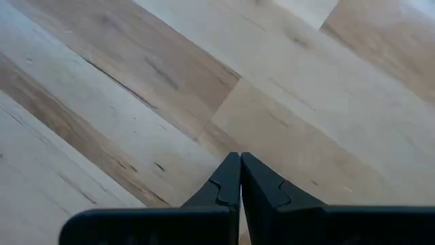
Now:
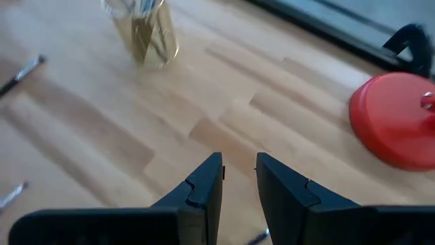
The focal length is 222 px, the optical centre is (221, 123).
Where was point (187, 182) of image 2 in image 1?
on the gripper
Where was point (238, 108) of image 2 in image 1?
out of view
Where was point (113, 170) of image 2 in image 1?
[145, 118]
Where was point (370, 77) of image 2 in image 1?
out of view
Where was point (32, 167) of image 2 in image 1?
out of view
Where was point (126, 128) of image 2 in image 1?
[162, 13]
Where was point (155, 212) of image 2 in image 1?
on the gripper
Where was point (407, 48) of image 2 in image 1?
out of view
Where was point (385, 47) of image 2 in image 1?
out of view
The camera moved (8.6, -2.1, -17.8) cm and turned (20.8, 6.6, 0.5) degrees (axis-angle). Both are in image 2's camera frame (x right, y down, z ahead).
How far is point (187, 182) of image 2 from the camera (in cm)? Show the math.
In image 1: it moves with the camera, so can't triangulate
Depth ≈ 7.3 cm
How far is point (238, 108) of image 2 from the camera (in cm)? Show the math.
In image 1: out of view, so can't triangulate
Depth ≈ 33.1 cm
